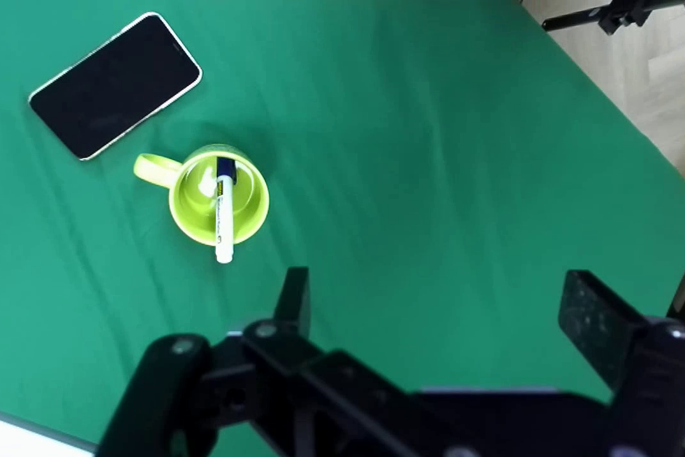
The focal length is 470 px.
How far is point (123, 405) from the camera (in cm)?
9.0
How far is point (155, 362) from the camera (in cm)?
10.2
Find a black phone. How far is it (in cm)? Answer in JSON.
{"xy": [139, 72], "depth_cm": 45.1}
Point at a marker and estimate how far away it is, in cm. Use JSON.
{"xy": [227, 170], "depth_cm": 46.1}
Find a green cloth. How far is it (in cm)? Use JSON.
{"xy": [467, 179], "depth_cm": 58.3}
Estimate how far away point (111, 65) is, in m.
0.443
